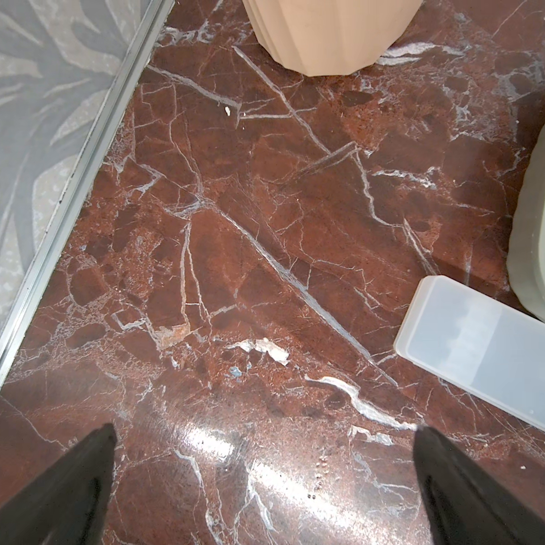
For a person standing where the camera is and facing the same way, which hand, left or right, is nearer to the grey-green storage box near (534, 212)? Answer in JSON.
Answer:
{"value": "right"}
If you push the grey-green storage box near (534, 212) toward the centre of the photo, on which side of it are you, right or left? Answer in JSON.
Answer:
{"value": "right"}
